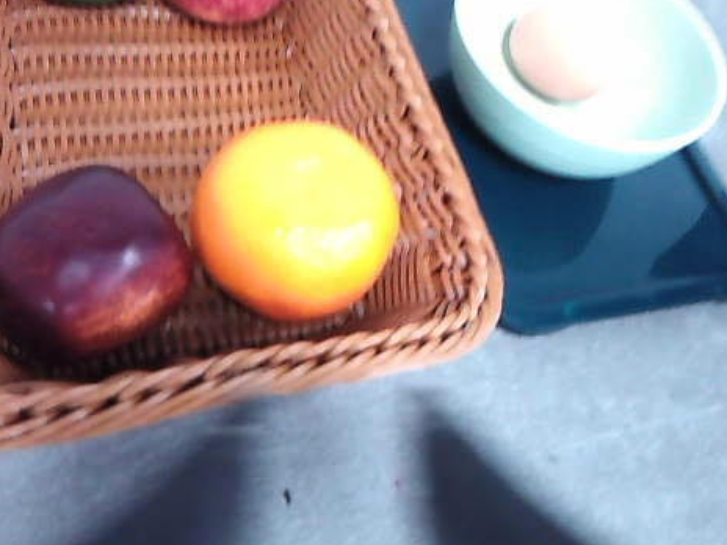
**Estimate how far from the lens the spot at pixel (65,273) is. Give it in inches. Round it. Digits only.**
8

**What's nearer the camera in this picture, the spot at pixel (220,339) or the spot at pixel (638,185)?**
spot at pixel (220,339)

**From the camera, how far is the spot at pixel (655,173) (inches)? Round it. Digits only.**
15

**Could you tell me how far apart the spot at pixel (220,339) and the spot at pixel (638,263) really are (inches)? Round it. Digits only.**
8

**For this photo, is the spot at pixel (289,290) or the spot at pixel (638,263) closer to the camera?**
spot at pixel (289,290)

